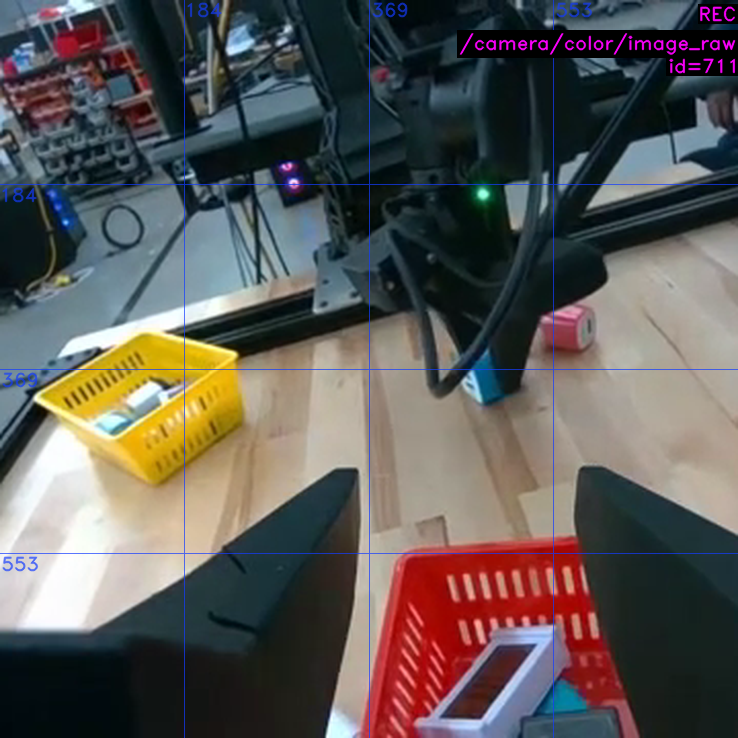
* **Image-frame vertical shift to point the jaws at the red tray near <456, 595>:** Down.
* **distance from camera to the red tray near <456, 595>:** 0.28 m.
